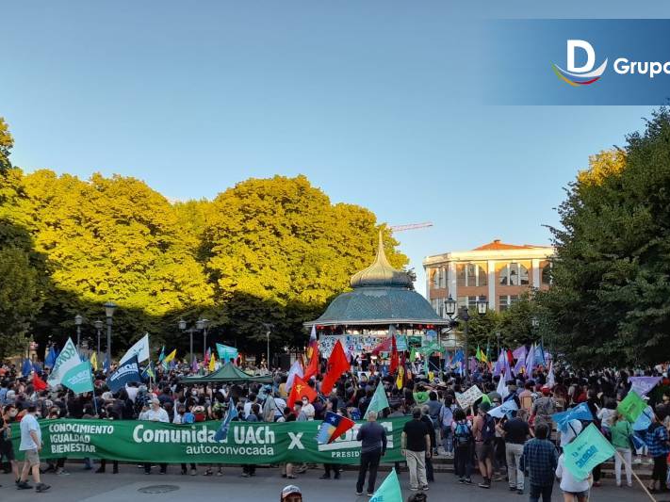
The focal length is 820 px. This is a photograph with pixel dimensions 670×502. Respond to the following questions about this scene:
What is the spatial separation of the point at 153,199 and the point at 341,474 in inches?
1645

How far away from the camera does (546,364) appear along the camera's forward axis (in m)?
45.5

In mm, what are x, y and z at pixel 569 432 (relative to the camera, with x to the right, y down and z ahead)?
(4427, 3432, 15259)

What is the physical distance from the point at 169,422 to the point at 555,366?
26.4m

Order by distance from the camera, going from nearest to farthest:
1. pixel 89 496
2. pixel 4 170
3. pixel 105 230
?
pixel 89 496
pixel 4 170
pixel 105 230

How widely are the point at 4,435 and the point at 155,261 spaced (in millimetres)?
40043

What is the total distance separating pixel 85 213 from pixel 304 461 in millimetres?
39833

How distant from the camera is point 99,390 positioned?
2603 cm

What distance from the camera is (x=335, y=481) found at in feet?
57.4

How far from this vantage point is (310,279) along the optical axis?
200 feet

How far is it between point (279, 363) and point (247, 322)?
8.52 m

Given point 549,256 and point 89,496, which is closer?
point 89,496

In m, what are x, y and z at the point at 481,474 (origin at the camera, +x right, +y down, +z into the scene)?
(3.25, 4.97, 18.07)

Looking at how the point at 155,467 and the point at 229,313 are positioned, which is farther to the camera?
the point at 229,313

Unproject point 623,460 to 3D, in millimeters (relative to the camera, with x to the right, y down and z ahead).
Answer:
(5547, 4026, 15530)

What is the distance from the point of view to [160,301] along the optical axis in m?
56.5

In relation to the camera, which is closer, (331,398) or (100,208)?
(331,398)

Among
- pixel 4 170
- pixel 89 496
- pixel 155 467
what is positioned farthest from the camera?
pixel 4 170

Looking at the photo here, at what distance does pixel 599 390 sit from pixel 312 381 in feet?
34.5

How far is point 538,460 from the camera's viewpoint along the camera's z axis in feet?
40.3

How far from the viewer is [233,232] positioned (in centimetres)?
6075

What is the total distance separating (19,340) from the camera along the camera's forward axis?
37.2 m

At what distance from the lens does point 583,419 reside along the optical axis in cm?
1537
